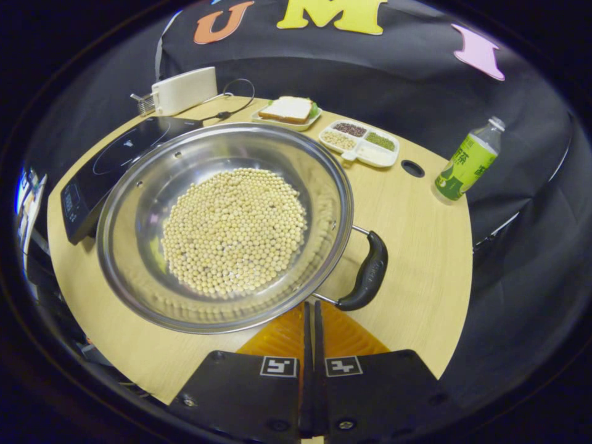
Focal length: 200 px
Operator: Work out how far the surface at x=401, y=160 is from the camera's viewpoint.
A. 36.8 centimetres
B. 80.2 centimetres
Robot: A
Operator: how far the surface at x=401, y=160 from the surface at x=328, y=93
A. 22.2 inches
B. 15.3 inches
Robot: B
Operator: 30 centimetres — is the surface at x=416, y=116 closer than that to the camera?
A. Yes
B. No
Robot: B
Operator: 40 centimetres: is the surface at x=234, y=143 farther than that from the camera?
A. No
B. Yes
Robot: A
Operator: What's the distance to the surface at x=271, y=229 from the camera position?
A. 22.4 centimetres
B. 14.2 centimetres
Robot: A
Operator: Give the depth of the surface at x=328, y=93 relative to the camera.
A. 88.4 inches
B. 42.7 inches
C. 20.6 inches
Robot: C
